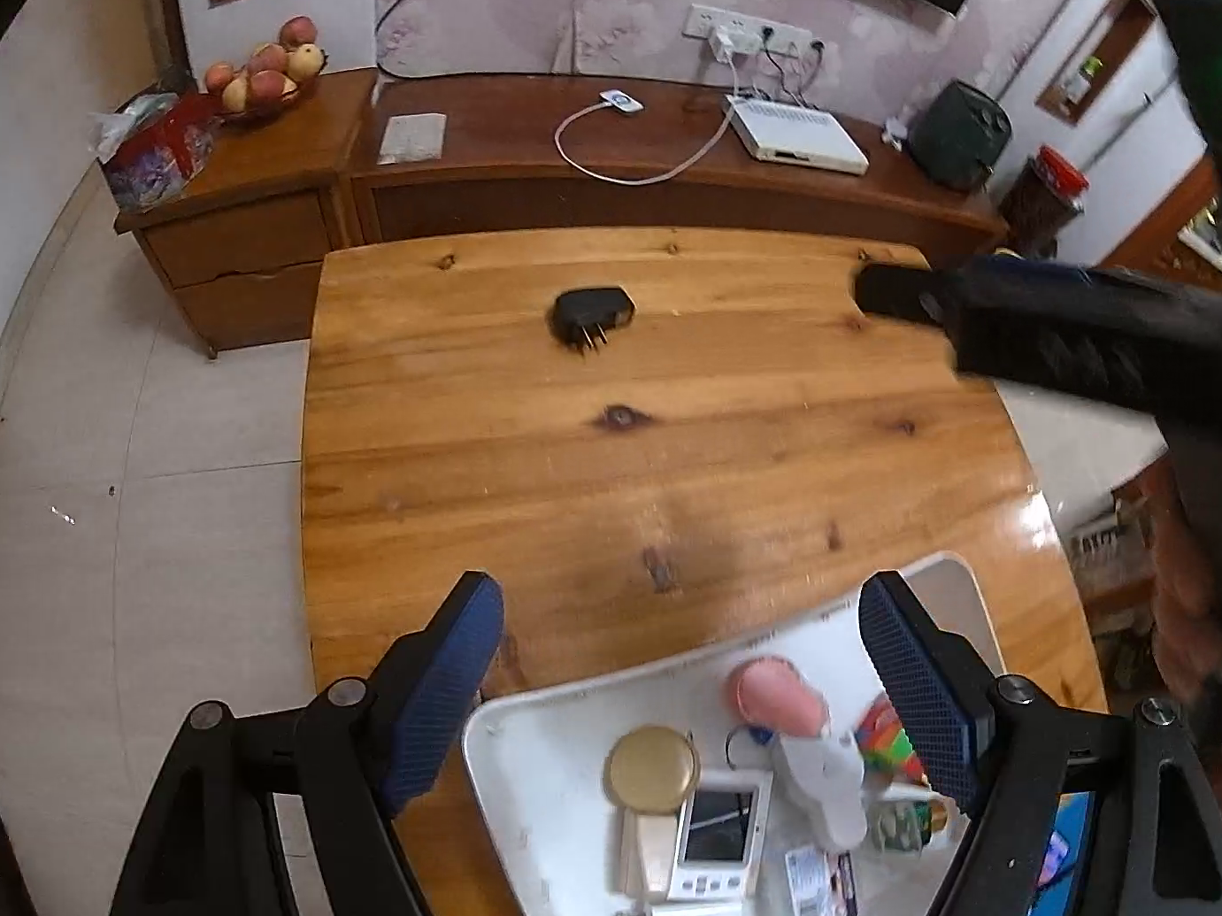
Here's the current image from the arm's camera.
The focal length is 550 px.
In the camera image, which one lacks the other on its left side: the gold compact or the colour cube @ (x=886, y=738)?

the gold compact

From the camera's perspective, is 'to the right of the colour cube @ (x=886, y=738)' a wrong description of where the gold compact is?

yes

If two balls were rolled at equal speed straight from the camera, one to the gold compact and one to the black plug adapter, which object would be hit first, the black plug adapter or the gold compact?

the gold compact

